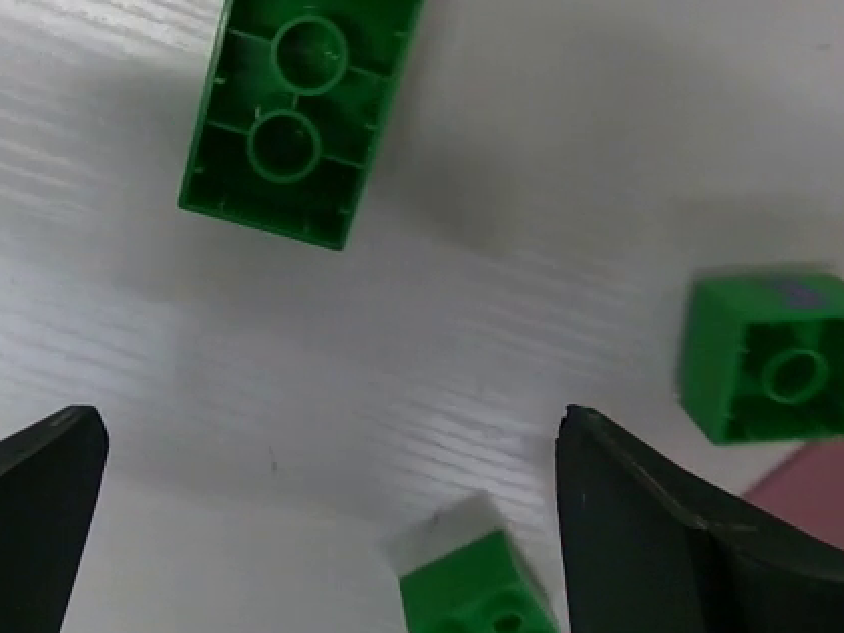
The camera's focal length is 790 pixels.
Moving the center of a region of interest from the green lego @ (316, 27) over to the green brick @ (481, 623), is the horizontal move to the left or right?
right
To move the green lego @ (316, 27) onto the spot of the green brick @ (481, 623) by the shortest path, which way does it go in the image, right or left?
right
